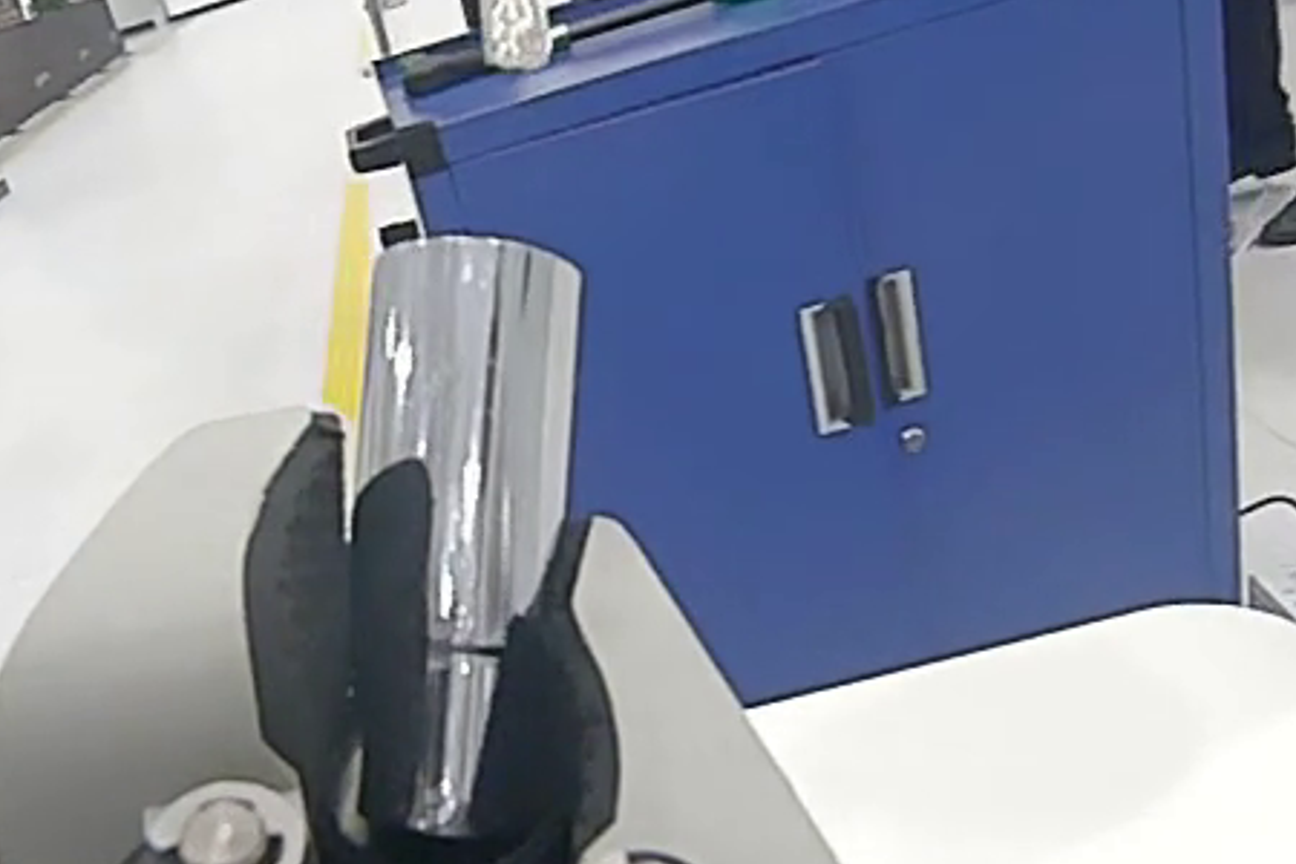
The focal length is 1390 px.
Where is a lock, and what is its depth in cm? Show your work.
Position in the image: (465, 456)
Edge pixels: (436, 828), (476, 236)
Apparent size = sqrt((476 - 436)^2 + (828 - 236)^2) = 593 px
Real size: about 5.2 cm
Distance from the camera = focal length * real size / apparent size = 1390 * 5.2 / 593 = 12.2 cm
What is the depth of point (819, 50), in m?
1.020
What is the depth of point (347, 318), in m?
3.468
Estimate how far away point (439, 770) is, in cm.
10.9
